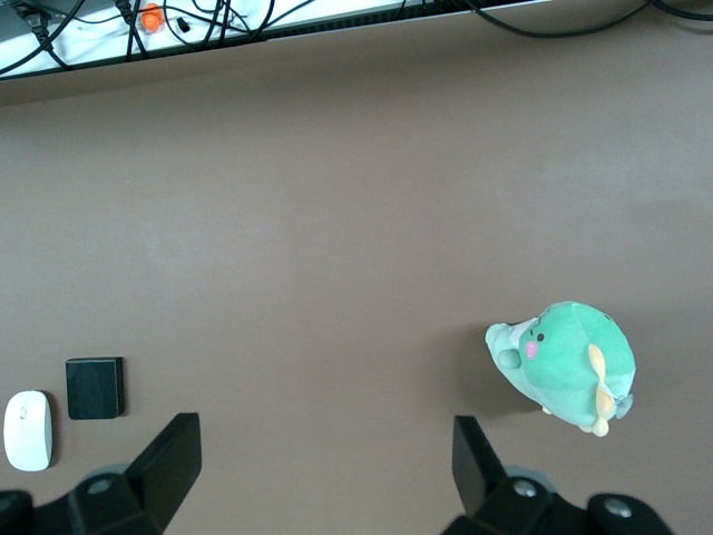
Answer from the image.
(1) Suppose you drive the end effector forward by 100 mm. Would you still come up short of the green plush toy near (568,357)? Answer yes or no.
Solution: yes
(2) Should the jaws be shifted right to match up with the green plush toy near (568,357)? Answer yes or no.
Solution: yes
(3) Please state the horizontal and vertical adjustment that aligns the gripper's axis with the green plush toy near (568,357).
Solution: right 213 mm, then down 52 mm
